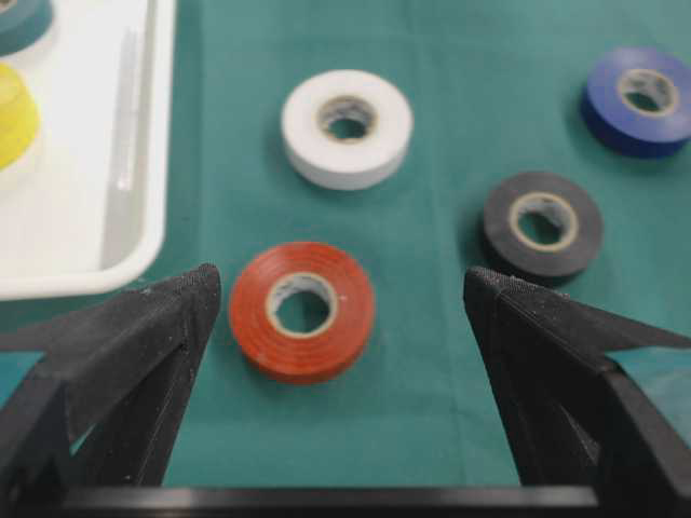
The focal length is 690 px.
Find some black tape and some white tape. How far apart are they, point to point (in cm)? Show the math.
Black tape: pixel (545, 193), depth: about 39.1 cm
White tape: pixel (356, 162), depth: about 39.6 cm
Offset across the image: about 10.9 cm
Depth offset = 39.6 - 39.1 = 0.5 cm
Straight-line distance = sqrt(offset across the image^2 + depth offset^2) = sqrt(10.9^2 + 0.5^2) = 10.9 cm
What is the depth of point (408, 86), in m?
0.447
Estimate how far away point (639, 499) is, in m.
0.088
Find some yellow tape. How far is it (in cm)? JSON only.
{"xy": [17, 107], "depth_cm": 40.2}
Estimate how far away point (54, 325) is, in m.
0.113
